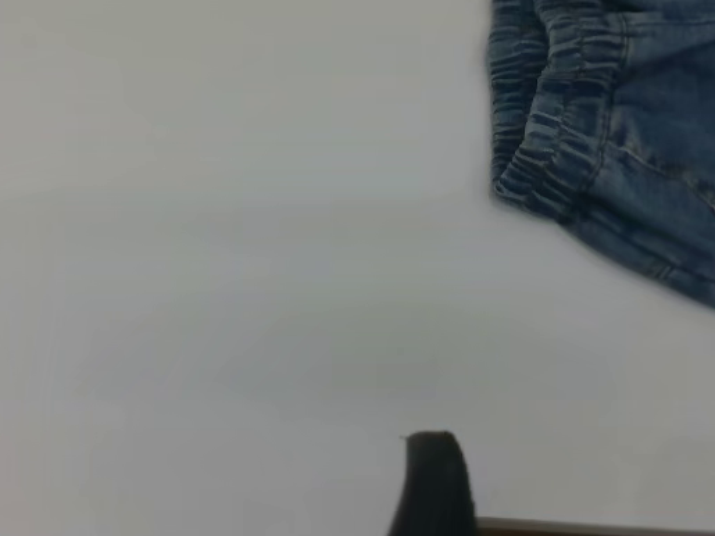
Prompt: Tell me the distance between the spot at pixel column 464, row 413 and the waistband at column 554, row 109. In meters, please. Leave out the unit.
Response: 0.185

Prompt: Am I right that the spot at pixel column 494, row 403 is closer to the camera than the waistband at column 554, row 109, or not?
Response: Yes.

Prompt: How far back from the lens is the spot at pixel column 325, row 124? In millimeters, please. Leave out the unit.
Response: 514

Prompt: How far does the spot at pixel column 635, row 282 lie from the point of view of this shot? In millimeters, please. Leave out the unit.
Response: 448

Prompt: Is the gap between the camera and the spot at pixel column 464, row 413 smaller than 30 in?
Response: Yes.

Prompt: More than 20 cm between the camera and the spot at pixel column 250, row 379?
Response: Yes.

